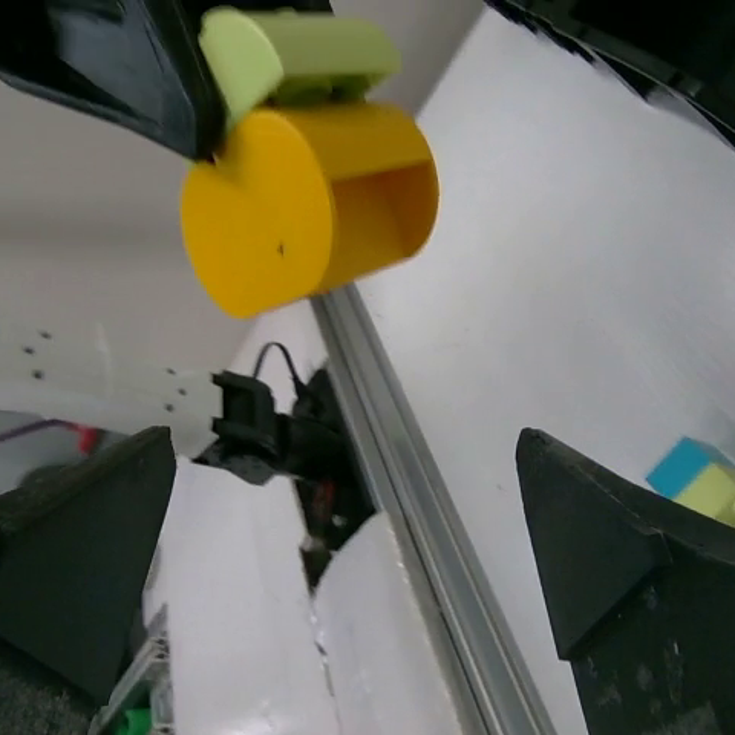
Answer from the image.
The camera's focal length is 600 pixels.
- So how far away from us is the metal rail near (498,700) in this picture in mm? Roughly is fine. Don't use digits.
- four hundred two millimetres
- Is the metal rail near (498,700) leftwards compared to the claw?
- no
